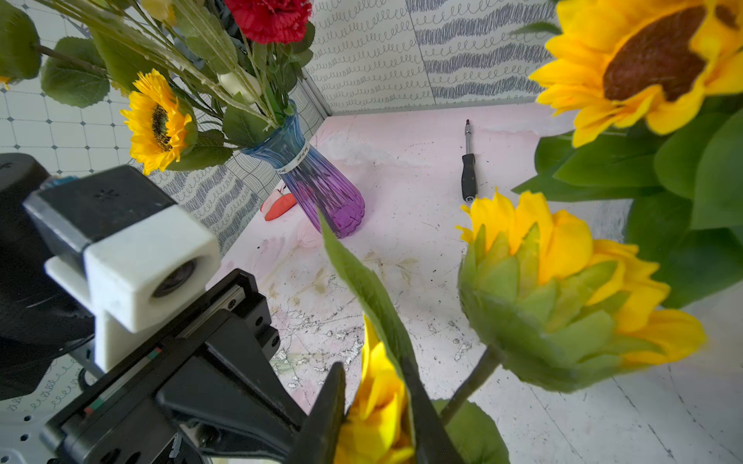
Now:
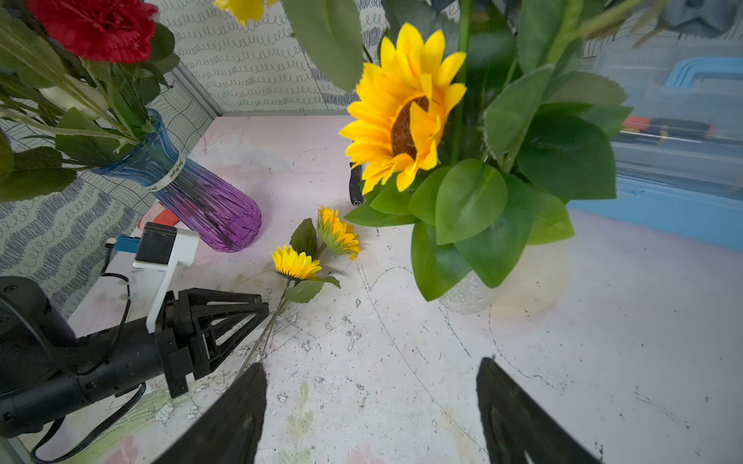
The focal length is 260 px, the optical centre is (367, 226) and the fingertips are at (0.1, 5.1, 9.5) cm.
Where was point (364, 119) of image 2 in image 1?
[567, 57]
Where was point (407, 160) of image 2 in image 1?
[662, 95]
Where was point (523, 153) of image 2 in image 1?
out of view
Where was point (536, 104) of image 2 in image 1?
out of view
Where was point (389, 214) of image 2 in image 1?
[587, 186]
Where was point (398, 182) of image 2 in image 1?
[653, 123]
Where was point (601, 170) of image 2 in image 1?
out of view
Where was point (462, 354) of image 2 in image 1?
[621, 402]
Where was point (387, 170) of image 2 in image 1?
[617, 114]
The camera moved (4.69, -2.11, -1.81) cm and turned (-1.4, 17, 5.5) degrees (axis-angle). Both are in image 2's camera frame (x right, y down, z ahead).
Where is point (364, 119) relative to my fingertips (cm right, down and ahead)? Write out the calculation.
Match in image 1: (567, 57)
Lens distortion: small
Without the rotation = (567, 57) rotated by (1.4, -17, -5.5) degrees = (453, 61)
Shift in x = 453 − 364 = 89 px
Pixels from centre = 453 − 367 = 86 px
Depth = (focal length × move right − pixels from centre × move ahead) / shift = (260 × 4.69 − 86 × (-1.81)) / 89 = (1219.4 − (-155.66)) / 89 = 1375.06 / 89 = 15.5 cm
Right of the camera ≈ -0.2 cm
Down from the camera ≈ -6.0 cm
Offset = (right, down, depth) − fingertips = (-0.2, -6.0, 15.5) − (0.1, 5.1, 9.5) = (-0.3, -11.1, 6.0) cm
Between the fingers? no
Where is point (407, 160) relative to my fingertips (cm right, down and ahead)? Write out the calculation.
Match in image 1: (662, 95)
Lens distortion: small
Without the rotation = (662, 95) rotated by (1.4, -17, -5.5) degrees = (519, 98)
Shift in x = 519 − 407 = 112 px
Pixels from centre = 519 − 367 = 152 px
Depth = (focal length × move right − pixels from centre × move ahead) / shift = (260 × 4.69 − 152 × (-1.81)) / 112 = (1219.4 − (-275.12)) / 112 = 1494.52 / 112 = 13.3 cm
Right of the camera ≈ 2.0 cm
Down from the camera ≈ -3.2 cm
Offset = (right, down, depth) − fingertips = (2.0, -3.2, 13.3) − (0.1, 5.1, 9.5) = (1.9, -8.3, 3.8) cm
Between the fingers? no
